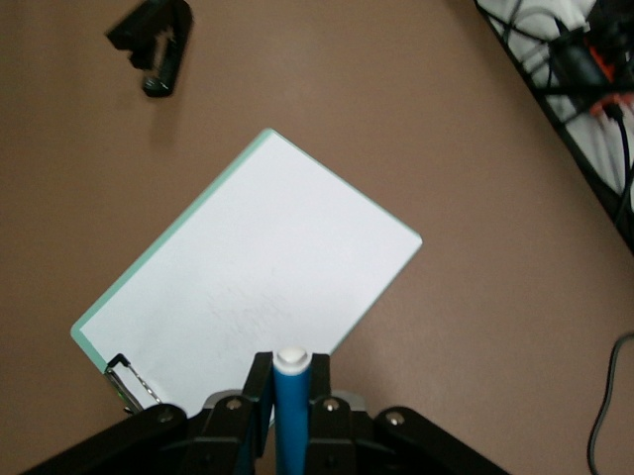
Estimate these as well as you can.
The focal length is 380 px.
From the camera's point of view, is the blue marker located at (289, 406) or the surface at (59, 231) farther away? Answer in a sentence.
In terms of distance to the camera, between the surface at (59, 231) and the blue marker located at (289, 406) the larger belongs to the surface at (59, 231).
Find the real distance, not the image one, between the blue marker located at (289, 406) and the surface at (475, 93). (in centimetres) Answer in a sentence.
Going straight from the blue marker located at (289, 406) to the surface at (475, 93) covers 41.2 cm.
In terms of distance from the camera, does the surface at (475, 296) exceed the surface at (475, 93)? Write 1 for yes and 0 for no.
0
